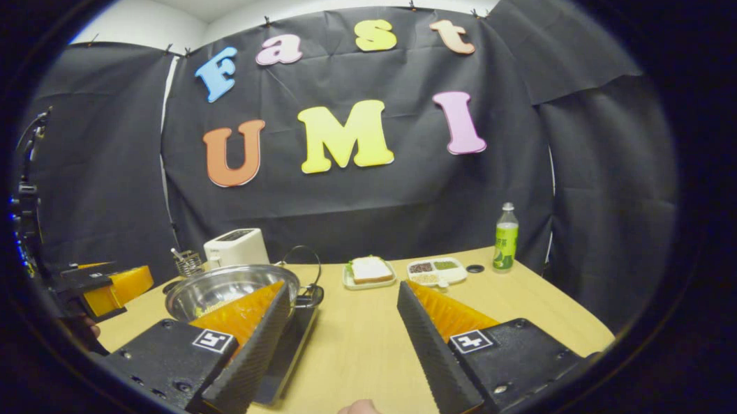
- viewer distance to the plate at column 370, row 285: 22.4in
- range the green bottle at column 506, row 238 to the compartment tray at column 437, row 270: 8.7in
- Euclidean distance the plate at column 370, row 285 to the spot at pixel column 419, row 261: 7.8in
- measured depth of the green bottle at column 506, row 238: 20.0in
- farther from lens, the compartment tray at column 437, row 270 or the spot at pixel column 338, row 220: The spot at pixel column 338, row 220
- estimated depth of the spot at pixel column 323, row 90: 32.6in
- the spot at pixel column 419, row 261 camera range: 26.8in
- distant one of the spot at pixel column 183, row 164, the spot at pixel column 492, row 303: The spot at pixel column 183, row 164
